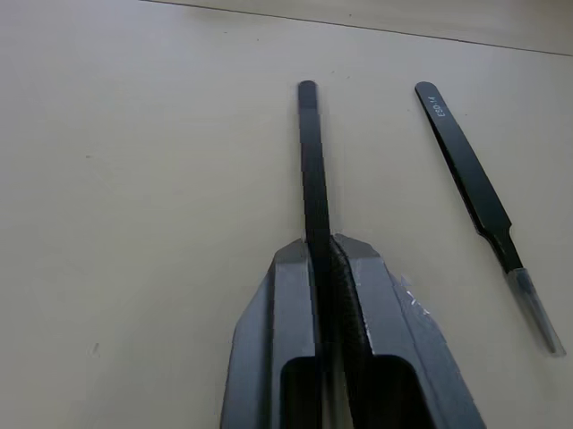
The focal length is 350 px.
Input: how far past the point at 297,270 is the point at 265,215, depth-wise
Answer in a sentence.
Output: The camera's distance to the point at 265,215 is greater than its distance to the point at 297,270 by 3.7 cm.
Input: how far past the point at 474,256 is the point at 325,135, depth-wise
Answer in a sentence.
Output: The camera's distance to the point at 325,135 is greater than its distance to the point at 474,256 by 2.9 cm.
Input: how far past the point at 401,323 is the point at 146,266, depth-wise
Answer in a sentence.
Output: The camera's distance to the point at 146,266 is greater than its distance to the point at 401,323 by 4.0 cm.
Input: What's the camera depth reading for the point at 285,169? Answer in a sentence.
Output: The estimated depth of the point at 285,169 from the camera is 12.4 cm.
